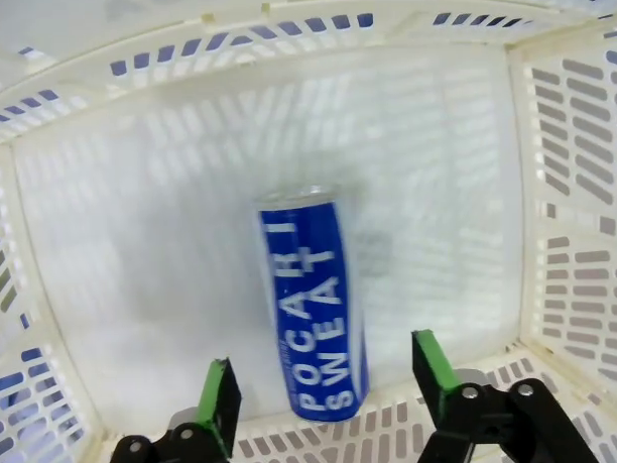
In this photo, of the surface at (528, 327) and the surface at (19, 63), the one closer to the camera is the surface at (19, 63).
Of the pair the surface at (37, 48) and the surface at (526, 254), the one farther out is the surface at (526, 254).
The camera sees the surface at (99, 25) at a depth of 9.3 centimetres.
